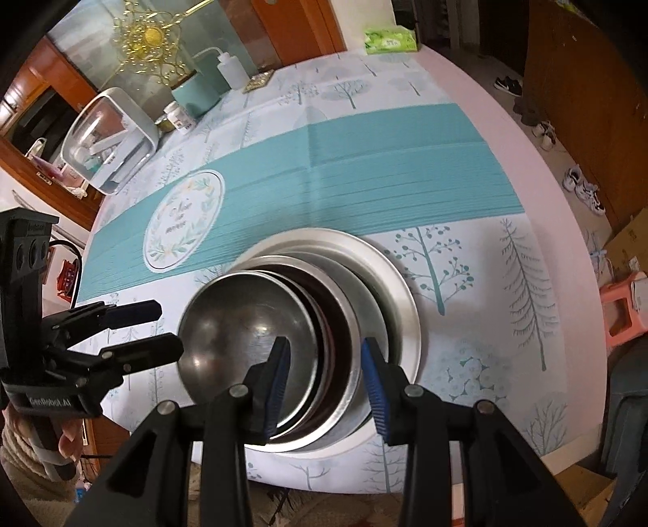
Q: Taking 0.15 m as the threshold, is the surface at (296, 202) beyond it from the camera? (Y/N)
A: Y
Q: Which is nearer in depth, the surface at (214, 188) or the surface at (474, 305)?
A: the surface at (474, 305)
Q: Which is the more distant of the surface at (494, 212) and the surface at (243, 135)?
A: the surface at (243, 135)
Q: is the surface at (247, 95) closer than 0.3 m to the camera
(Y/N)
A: N
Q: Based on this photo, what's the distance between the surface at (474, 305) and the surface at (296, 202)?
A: around 0.232 m
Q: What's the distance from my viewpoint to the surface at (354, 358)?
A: around 0.149 m
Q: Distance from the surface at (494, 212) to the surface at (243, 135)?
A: around 0.437 m
